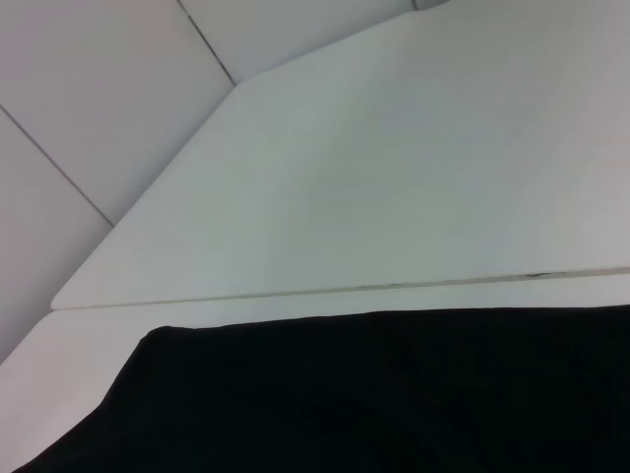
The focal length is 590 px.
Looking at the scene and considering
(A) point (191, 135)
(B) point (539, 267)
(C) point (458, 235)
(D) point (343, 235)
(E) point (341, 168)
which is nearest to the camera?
(B) point (539, 267)

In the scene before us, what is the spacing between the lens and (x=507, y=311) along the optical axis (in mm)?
392

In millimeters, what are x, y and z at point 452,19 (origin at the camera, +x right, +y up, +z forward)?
(186, 311, 853)

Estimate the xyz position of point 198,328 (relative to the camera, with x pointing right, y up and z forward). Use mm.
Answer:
(-119, -88, 580)

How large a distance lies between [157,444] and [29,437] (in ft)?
0.725

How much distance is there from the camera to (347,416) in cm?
39.4

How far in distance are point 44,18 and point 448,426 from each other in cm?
87.6

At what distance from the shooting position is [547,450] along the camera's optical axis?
0.308 metres

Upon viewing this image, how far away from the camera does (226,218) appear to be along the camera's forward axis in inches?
29.66

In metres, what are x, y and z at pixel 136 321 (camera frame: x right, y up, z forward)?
(-0.207, -0.094, 0.673)

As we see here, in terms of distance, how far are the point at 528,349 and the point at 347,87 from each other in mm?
591

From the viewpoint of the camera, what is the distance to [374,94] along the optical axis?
0.797 metres

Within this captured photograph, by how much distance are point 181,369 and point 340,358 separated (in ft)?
0.557

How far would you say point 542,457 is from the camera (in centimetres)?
30.7

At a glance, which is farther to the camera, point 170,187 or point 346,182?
point 170,187

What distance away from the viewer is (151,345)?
1.944 ft

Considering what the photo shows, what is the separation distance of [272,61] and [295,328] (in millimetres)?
760

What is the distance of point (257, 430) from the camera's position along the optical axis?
427mm

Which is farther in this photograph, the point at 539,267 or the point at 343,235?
the point at 343,235

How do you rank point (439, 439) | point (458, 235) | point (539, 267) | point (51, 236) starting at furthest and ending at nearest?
point (51, 236) > point (458, 235) > point (539, 267) > point (439, 439)

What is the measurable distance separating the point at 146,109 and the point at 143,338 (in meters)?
0.561

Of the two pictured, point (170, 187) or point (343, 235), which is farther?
point (170, 187)

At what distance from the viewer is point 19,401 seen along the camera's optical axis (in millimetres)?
682
